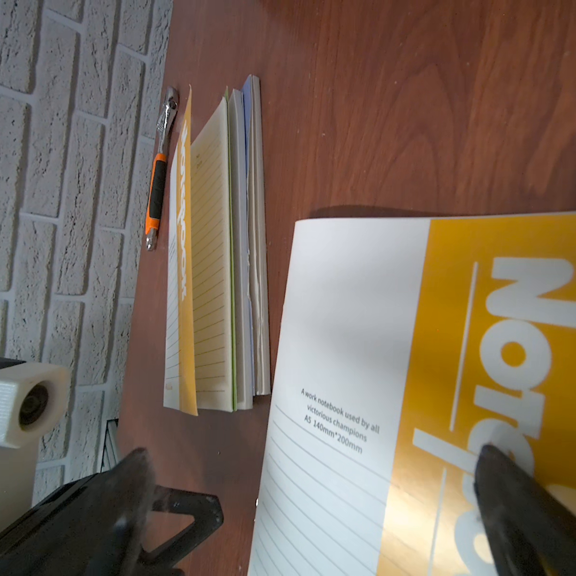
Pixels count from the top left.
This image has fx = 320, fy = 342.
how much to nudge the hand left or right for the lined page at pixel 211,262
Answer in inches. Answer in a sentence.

The side offset from the fingertips to the lined page at pixel 211,262 works out to 3 inches to the left.

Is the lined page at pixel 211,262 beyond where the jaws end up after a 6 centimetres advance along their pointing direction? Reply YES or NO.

YES.

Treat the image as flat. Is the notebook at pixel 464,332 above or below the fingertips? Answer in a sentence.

In the image, the notebook at pixel 464,332 is above the fingertips.

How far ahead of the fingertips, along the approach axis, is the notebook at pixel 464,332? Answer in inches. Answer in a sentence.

The forward offset of the notebook at pixel 464,332 from the gripper's fingertips along the tool axis is 1 inch.

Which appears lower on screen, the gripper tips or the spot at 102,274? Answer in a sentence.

In the picture, the gripper tips appear lower than the spot at 102,274.

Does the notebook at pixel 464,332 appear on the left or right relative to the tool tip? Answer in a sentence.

Relative to my fingers, the notebook at pixel 464,332 is on my right.

